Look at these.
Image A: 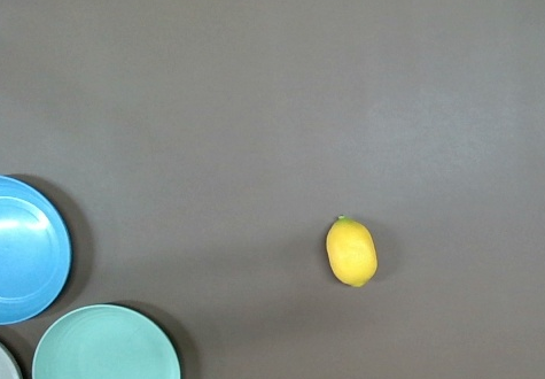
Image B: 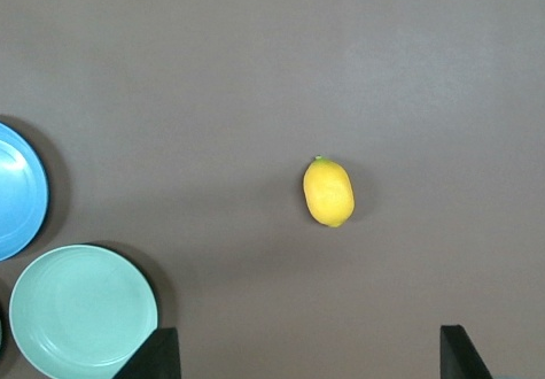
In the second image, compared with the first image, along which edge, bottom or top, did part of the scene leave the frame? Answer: top
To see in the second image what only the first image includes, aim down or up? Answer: up
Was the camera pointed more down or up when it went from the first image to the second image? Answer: down
